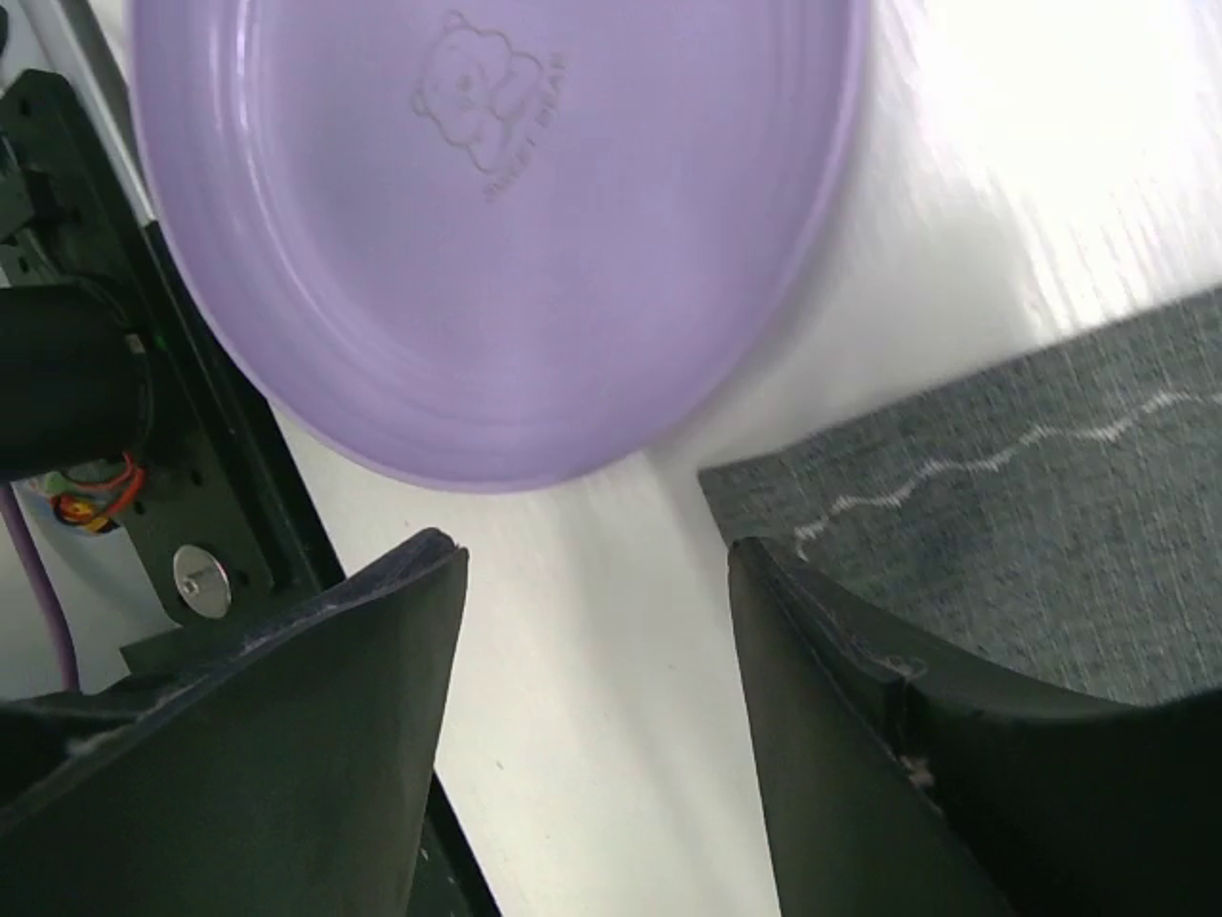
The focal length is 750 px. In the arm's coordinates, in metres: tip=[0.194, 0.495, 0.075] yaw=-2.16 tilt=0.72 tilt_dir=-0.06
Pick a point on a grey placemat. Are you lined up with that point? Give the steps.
Grey placemat: pixel (1028, 507)
Spot straight below the gripper: (682, 473)
Offset right in the picture ≈ 0.081 m
Offset up in the picture ≈ 0.003 m
Picture right, in the arm's axes = (cos(yaw), sin(yaw)) = (cos(-2.16), sin(-2.16)) = (-0.556, -0.831)
Picture up, in the arm's axes = (-sin(yaw), cos(yaw)) = (0.831, -0.556)
Move = offset right * picture right + offset up * picture up = 0.081 * (-0.556, -0.831) + 0.003 * (0.831, -0.556) = (-0.043, -0.069) m
Goal = tip + move = (0.194, 0.495) + (-0.043, -0.069) = (0.151, 0.426) m
Distance to move = sqrt((-0.043)^2 + (-0.069)^2) = 0.081 m
Lined up (within 0.02 m)? 0.081 >= 0.02, so no
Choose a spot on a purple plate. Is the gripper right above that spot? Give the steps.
Purple plate: pixel (485, 234)
Spot straight below the gripper: (682, 473)
Offset right in the picture ≈ -0.058 m
Offset up in the picture ≈ 0.061 m
Picture right, in the arm's axes = (cos(yaw), sin(yaw)) = (cos(-2.16), sin(-2.16)) = (-0.556, -0.831)
Picture up, in the arm's axes = (-sin(yaw), cos(yaw)) = (0.831, -0.556)
Move = offset right * picture right + offset up * picture up = -0.058 * (-0.556, -0.831) + 0.061 * (0.831, -0.556) = (0.083, 0.014) m
Goal = tip + move = (0.194, 0.495) + (0.083, 0.014) = (0.277, 0.509) m
Distance to move = sqrt(0.083^2 + 0.014^2) = 0.084 m
Lined up (within 0.02 m)? 0.084 >= 0.02, so no
